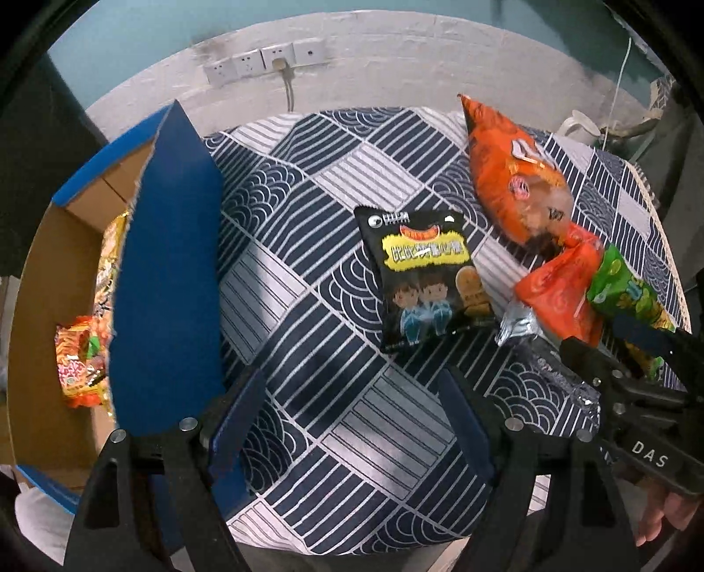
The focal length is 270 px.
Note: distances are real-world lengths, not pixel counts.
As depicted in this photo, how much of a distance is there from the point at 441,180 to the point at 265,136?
7.63 inches

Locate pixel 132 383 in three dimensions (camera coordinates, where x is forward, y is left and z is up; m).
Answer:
(0.079, 0.089, -0.035)

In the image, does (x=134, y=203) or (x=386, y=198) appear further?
(x=386, y=198)

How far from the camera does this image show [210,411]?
0.250ft

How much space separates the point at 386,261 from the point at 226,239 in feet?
0.474

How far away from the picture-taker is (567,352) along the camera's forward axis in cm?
11.8

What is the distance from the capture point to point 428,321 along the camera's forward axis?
17.0cm

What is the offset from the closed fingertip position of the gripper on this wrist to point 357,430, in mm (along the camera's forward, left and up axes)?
(29, -5, -51)

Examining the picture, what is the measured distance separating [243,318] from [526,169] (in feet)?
0.825

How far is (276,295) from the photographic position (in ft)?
0.615

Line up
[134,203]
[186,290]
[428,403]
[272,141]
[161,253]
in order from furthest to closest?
[272,141], [428,403], [186,290], [161,253], [134,203]

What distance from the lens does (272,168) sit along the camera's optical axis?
9.04 inches

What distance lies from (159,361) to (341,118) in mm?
269

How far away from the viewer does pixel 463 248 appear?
0.610 feet

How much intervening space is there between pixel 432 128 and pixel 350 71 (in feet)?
1.786

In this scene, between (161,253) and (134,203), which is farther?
(161,253)

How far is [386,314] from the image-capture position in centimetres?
17.4

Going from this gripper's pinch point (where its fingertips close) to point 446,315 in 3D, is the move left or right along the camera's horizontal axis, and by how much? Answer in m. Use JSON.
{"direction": "right", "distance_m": 0.064}

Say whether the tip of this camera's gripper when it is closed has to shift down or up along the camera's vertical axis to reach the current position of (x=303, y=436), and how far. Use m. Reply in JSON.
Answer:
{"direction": "down", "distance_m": 0.054}

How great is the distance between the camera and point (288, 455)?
0.153 m

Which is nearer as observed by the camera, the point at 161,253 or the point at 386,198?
the point at 161,253

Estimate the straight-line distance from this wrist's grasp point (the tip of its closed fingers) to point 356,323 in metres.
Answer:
0.056

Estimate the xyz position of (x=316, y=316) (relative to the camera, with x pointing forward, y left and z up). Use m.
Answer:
(0.181, 0.023, -0.013)

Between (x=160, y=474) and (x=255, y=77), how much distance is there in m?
0.845

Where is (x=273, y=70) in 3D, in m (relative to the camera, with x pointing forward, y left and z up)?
(0.520, 0.211, 0.618)

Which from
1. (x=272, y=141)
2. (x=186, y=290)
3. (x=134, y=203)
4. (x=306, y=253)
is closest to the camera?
(x=134, y=203)

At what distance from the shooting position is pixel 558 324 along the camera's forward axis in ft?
0.572
